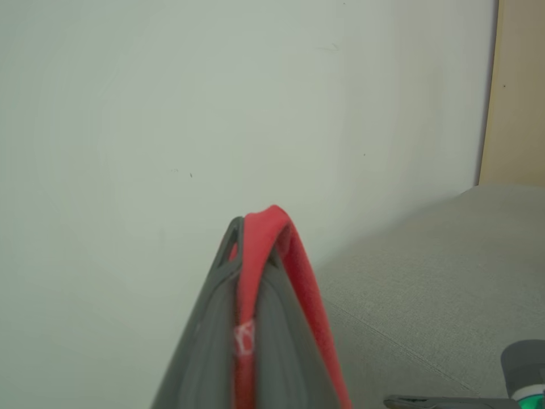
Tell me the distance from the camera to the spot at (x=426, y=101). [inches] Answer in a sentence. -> I'd say 42.9 in.
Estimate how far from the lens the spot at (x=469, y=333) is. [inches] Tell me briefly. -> Somewhere near 17.9 in.
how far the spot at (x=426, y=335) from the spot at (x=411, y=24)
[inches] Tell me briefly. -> 36.9 in or so.
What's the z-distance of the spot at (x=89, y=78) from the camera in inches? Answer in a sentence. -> Its depth is about 16.6 in.
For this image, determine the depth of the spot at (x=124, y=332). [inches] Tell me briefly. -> 20.7 in or so.
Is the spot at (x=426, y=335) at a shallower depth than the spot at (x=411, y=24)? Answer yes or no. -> yes
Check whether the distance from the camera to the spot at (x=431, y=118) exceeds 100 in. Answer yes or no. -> no
